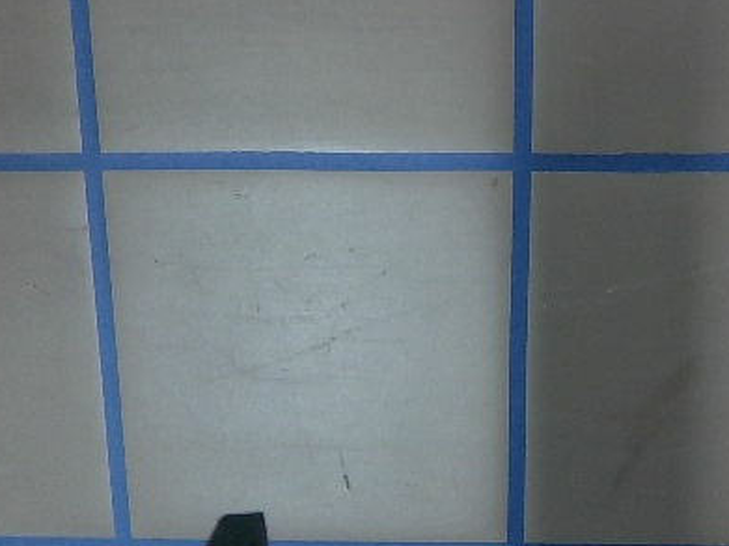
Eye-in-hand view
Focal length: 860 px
- Is point column 472, row 69 nearer the camera than point column 481, row 517 is? Return a boolean.
- true
- In terms of distance to the camera, which is greater: point column 163, row 405 or point column 625, row 116? Reply in plain English.
- Checking point column 163, row 405 against point column 625, row 116, the farther from the camera turns out to be point column 163, row 405.
- Looking at this photo, what's the depth of point column 207, row 332? Reply in plain English.
- The distance between the lens and point column 207, row 332 is 51.6 cm.
- how far away is point column 224, row 472 from the camera in this shot
Reply in plain English.
- The z-distance from the camera to point column 224, row 472 is 53.9 cm.
- Give the 3D distance separating point column 480, row 407 and point column 625, row 116. Reply in plain English.
- distance from point column 480, row 407 to point column 625, row 116 is roughly 18.7 cm
- Camera-to-point column 480, row 407 range? Reply in plain English.
- From the viewpoint of this photo, point column 480, row 407 is 50.7 cm away.
- Q: distance between point column 224, row 472 and point column 207, row 332? Reply in plain English.
- The distance of point column 224, row 472 from point column 207, row 332 is about 8.8 cm.
